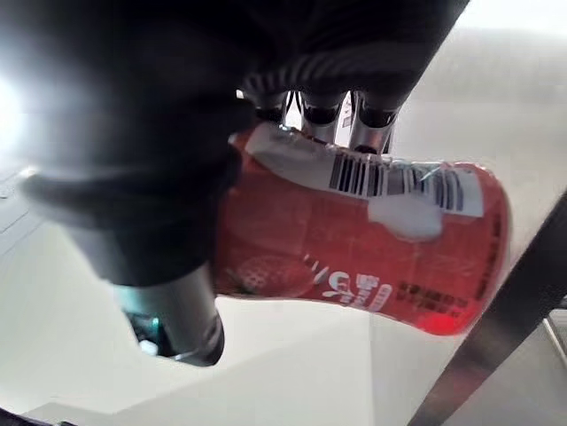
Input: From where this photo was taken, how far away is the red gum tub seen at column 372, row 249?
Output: Its depth is about 8.2 cm.
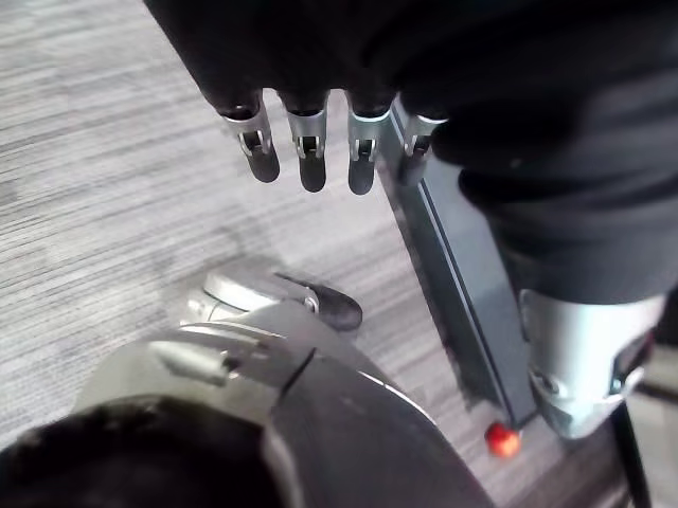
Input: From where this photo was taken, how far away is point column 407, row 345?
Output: Its depth is about 64.6 cm.
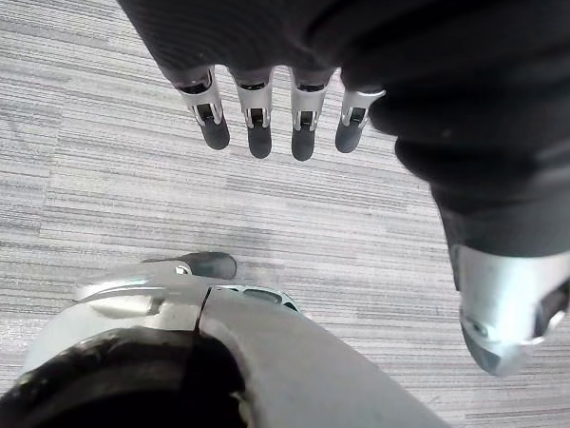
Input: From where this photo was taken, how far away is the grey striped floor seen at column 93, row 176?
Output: Its depth is about 55.3 cm.
